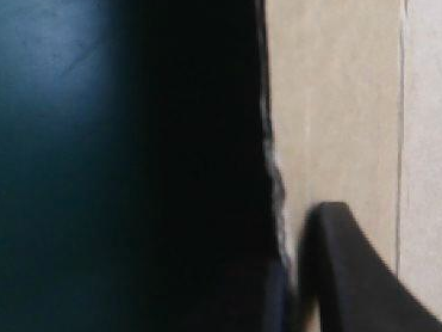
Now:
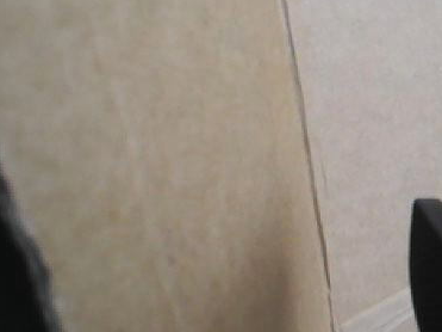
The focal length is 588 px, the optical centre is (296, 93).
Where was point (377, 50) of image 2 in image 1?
out of view
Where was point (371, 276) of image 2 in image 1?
[430, 294]
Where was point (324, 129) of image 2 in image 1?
[414, 160]
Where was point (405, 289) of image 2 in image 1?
out of view
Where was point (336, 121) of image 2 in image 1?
[425, 155]
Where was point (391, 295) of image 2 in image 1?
out of view
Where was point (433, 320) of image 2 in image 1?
on the gripper
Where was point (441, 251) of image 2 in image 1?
on the gripper
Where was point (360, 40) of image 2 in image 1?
out of view
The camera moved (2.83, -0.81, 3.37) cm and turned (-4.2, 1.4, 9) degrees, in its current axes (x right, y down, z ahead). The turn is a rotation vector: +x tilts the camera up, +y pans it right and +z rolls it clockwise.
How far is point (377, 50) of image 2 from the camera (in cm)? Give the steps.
Same point in image 1: out of view, so can't triangulate
Depth ≈ 16.7 cm
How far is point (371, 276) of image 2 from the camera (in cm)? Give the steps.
Same point in image 1: (430, 294)
Lens distortion: small
Without the rotation = (430, 294) rotated by (4.2, -1.4, -9) degrees = (438, 225)
Shift in x = 438 − 371 = 67 px
Pixels from centre = 438 − 296 = 142 px
Depth = (focal length × move right − pixels from centre × move ahead) / shift = (588 × 2.83 − 142 × 3.37) / 67 = (1664.04 − 478.54) / 67 = 1185.5 / 67 = 17.7 cm
